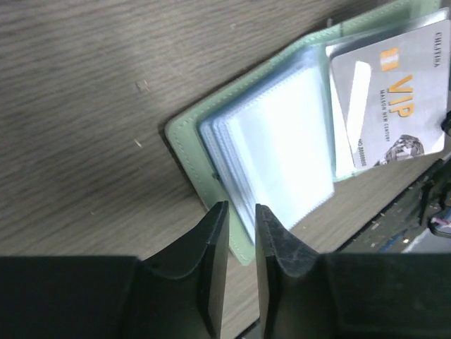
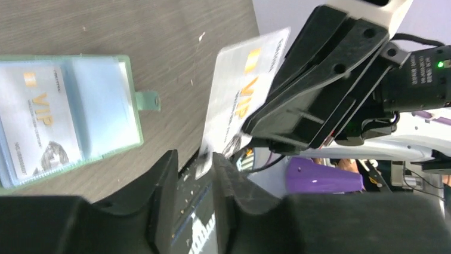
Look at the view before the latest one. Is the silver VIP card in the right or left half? right
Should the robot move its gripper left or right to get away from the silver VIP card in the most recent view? right
